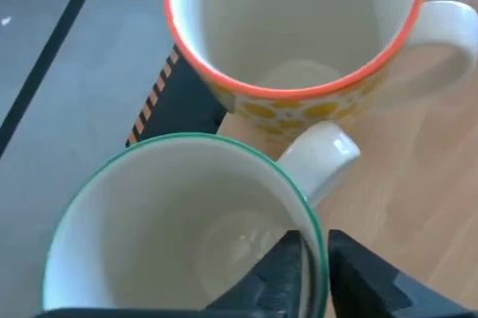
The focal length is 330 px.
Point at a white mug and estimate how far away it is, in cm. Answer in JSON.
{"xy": [179, 215], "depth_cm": 13.0}
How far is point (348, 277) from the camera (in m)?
0.081
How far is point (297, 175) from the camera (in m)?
0.105
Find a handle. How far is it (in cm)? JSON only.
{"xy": [448, 23], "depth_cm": 11.0}
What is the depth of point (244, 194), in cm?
12.6
